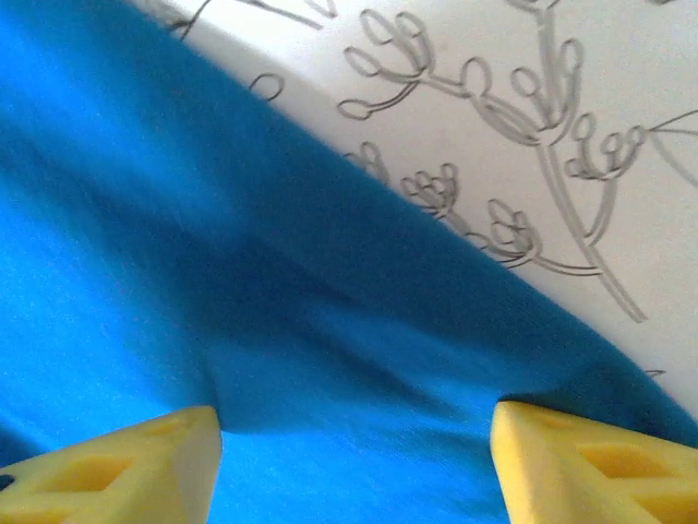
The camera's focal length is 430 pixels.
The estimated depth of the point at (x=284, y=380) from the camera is 98 mm.
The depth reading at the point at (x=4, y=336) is 109 mm.
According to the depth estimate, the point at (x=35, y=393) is 117 mm from the camera.
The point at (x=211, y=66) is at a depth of 73 mm.
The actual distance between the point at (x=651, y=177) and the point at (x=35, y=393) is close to 153 mm.
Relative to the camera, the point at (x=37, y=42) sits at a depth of 74 mm.
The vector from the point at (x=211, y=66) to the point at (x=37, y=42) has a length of 31 mm.
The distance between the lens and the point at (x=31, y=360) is 111 mm.
